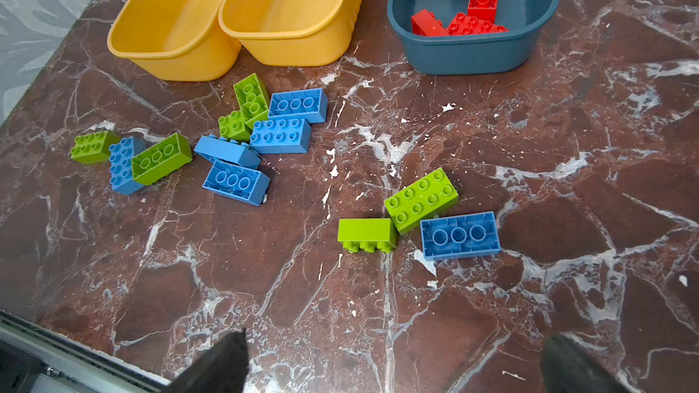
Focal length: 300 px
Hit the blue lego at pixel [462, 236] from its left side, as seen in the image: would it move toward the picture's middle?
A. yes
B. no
B.
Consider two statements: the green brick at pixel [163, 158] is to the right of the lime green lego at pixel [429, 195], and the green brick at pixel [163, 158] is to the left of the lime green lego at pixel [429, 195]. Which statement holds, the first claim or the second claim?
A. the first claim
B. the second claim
B.
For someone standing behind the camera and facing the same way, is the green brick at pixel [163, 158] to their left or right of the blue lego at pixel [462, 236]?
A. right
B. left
B.
